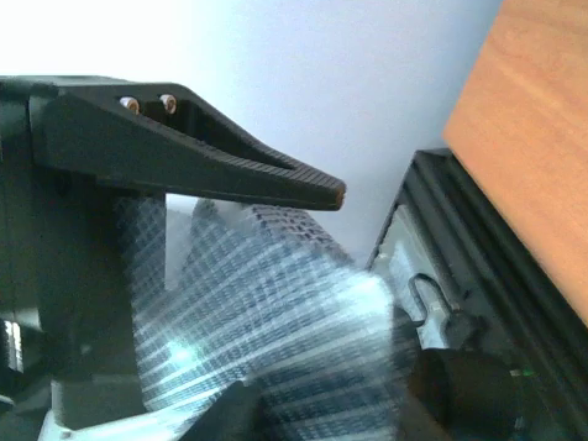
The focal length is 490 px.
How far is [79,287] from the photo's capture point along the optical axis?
13.9 cm

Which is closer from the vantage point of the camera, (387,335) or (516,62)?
(387,335)

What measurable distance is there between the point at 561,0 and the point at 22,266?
1.258 ft

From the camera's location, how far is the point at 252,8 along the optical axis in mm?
469

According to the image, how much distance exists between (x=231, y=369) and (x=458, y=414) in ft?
0.803

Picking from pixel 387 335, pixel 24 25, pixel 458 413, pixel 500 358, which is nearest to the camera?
pixel 387 335

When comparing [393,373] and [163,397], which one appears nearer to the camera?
[393,373]

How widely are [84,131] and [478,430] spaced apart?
0.964ft

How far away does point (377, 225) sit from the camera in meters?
0.626

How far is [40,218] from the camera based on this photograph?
128mm

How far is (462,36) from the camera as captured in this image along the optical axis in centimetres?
49.3

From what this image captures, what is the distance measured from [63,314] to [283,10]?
409 mm

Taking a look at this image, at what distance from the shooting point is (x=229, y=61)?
0.496m

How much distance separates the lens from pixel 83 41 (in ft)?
1.549

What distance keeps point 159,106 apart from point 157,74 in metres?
0.379

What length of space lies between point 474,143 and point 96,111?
376 millimetres

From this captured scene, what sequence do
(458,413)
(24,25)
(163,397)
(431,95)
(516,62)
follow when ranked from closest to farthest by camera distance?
(163,397)
(458,413)
(516,62)
(24,25)
(431,95)

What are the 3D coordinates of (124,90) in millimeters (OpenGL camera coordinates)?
(-48, 37, -140)

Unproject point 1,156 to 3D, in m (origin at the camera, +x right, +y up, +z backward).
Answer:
(-0.073, 0.016, -0.125)

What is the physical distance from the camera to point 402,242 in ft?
1.804

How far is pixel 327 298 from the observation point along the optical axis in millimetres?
83

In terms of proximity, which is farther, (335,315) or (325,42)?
(325,42)

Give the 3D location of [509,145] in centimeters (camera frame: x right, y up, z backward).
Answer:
(17.1, 6.0, -37.7)
